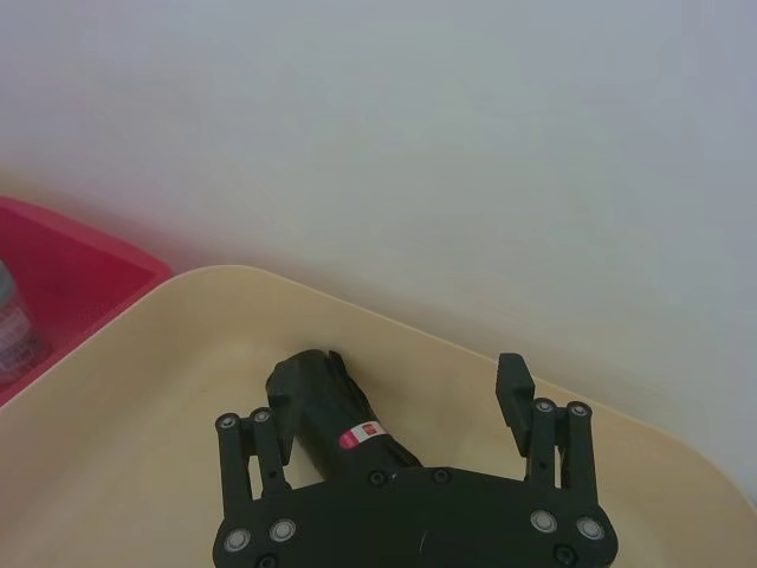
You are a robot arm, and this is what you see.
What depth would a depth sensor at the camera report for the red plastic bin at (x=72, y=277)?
It's roughly 0.346 m from the lens.
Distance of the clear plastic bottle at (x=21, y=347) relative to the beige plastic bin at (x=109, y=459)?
The distance is about 0.098 m.
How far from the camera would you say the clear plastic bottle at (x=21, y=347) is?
Around 0.299 m.
